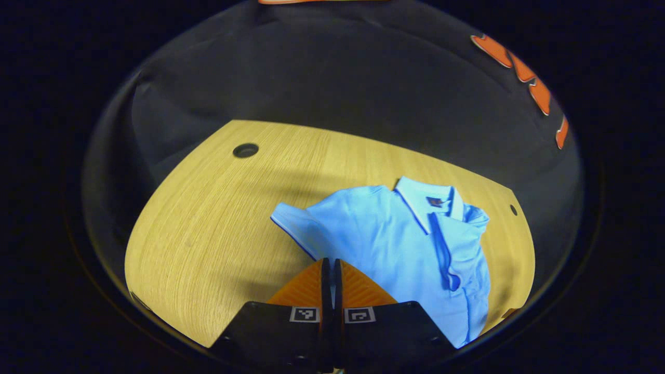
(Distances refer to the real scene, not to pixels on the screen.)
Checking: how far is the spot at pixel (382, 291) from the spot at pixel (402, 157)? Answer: 36.5 centimeters
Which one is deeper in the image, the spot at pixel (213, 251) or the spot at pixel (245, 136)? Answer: The spot at pixel (245, 136)
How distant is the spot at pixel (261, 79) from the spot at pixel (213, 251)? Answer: 39.4 centimeters
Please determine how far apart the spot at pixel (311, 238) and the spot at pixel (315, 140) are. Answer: 27.0 centimeters
